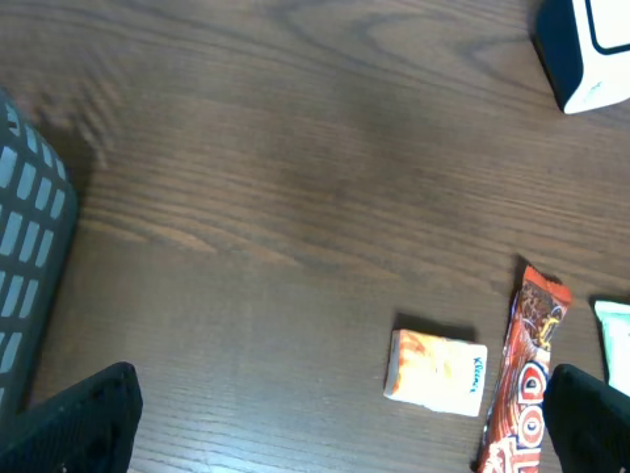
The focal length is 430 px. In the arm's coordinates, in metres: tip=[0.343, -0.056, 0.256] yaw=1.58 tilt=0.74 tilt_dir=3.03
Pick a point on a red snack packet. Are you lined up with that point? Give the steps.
Red snack packet: at (512, 439)
Where the gripper would land if lowered straight down: (301, 366)
Offset right in the image ~ 0.165 m
Offset up in the image ~ -0.054 m
Image right, in the arm's axes = (cos(yaw), sin(yaw)) = (cos(1.58), sin(1.58)) = (-0.009, 1.000)
Image up, in the arm's axes = (-sin(yaw), cos(yaw)) = (-1.000, -0.009)
Move = offset right * image right + offset up * image up = 0.165 * (-0.009, 1.000) + (-0.054) * (-1.000, -0.009) = (0.053, 0.165) m
New position = tip + move = (0.343, -0.056) + (0.053, 0.165) = (0.396, 0.109) m
Length of the move = sqrt(0.053**2 + 0.165**2) = 0.173 m
Lined up (within 0.02 m)? 0.173 >= 0.02, so no
